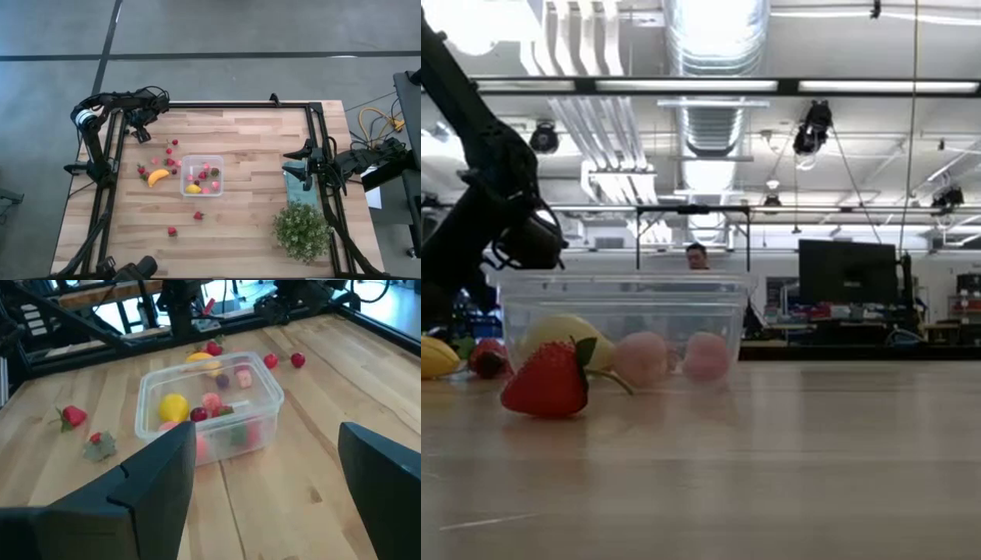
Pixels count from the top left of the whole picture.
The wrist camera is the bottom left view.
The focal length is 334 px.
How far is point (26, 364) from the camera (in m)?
0.725
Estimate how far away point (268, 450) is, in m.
0.394
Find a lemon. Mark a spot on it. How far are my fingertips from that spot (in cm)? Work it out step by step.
Where the fingertips would meet: at (277, 437), depth ~ 10.9 cm
Lemon: at (173, 409), depth ~ 43.8 cm
Ahead = object depth - fingertip depth = 43.8 - 10.9 = 32.9 cm
Right of the fingertips ~ -10.5 cm
Down from the fingertips ~ 1.9 cm
Straight-line distance = sqrt(ahead**2 + right**2 + down**2) = sqrt(32.9**2 + (-10.5)**2 + 1.9**2) = 34.6 cm
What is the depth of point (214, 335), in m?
0.779
